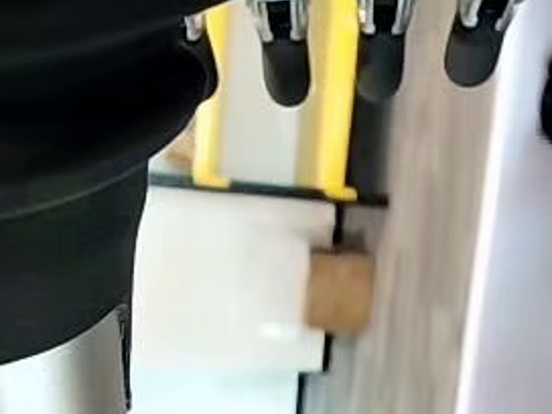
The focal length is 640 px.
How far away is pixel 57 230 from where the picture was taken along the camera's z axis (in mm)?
70

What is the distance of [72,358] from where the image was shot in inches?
3.16

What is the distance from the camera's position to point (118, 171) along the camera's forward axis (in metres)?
0.067

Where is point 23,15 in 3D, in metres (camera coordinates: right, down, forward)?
(-0.020, -0.015, 0.053)

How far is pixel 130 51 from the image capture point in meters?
0.065

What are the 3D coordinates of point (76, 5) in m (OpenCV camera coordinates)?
(-0.016, -0.017, 0.055)

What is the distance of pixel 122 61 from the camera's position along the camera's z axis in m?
0.065

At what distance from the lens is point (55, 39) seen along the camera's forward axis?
55 mm

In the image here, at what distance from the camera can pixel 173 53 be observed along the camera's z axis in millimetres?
70

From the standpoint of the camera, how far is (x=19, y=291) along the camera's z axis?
0.071 m

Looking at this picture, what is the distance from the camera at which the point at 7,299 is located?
71mm
